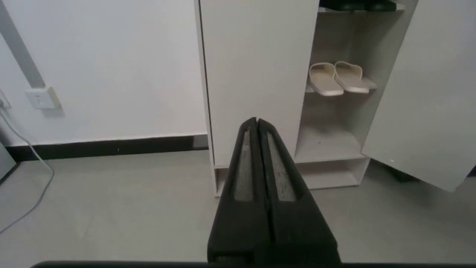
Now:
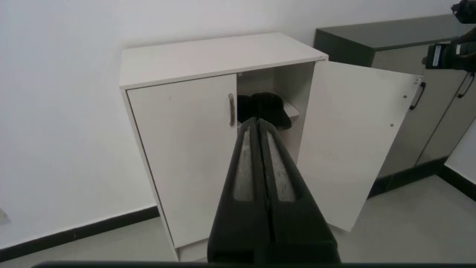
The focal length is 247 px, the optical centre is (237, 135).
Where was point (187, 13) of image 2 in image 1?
out of view
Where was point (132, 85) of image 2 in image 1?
out of view
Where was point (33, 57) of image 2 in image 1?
out of view
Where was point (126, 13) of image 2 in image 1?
out of view
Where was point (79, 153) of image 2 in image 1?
[133, 45]
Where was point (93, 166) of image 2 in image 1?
[145, 66]
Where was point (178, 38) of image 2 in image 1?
out of view
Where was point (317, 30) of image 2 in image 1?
out of view
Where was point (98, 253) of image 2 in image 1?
[137, 170]
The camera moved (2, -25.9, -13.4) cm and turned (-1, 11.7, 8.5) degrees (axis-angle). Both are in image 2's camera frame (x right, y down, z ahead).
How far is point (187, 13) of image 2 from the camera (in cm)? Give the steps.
Same point in image 1: out of view, so can't triangulate
Depth ≈ 62.7 cm
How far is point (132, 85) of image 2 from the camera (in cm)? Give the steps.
Same point in image 1: out of view, so can't triangulate
Depth ≈ 42.3 cm
